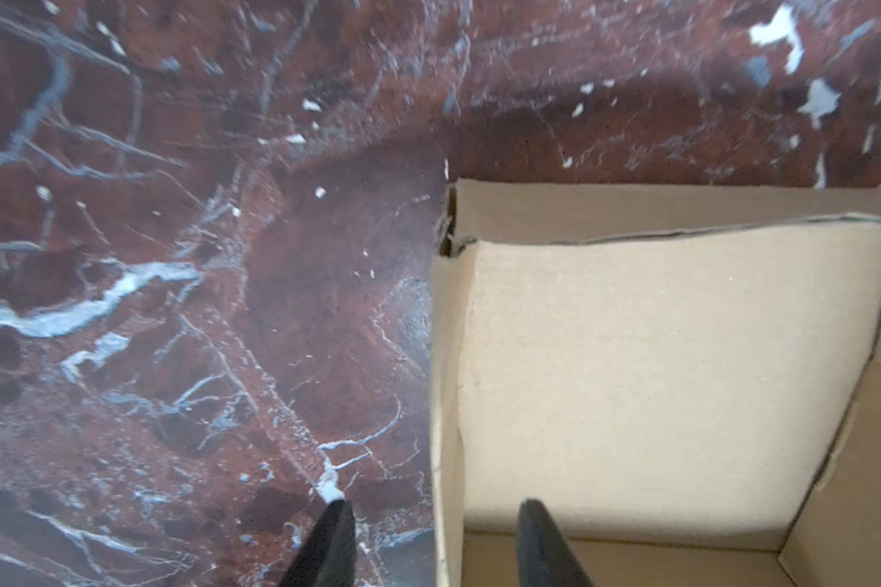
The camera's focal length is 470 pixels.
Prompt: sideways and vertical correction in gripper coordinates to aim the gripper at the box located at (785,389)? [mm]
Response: right by 128 and down by 28

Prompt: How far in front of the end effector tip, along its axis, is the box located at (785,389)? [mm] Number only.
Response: 70

